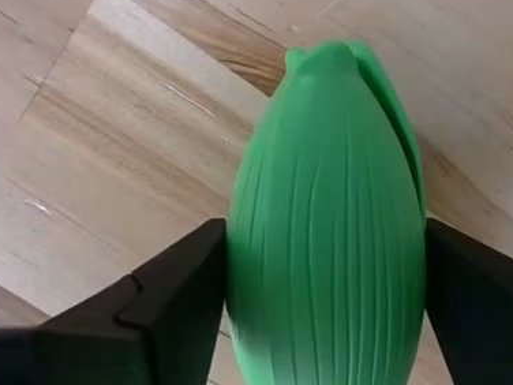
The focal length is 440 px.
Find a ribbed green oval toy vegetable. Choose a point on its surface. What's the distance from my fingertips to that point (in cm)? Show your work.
Where the fingertips would meet: at (330, 242), depth ≈ 11.0 cm
Ribbed green oval toy vegetable: at (328, 213), depth ≈ 8.6 cm
Ahead = object depth − fingertip depth = 8.6 − 11.0 = -2.4 cm
Right of the fingertips ≈ -0.3 cm
Down from the fingertips ≈ -1.0 cm
Total distance = √(ahead² + right² + down²) = √((-2.4)² + (-0.3)² + (-1.0)²) = 2.6 cm
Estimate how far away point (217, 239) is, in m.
0.093
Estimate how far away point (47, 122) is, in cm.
12.2
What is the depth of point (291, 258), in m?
0.086
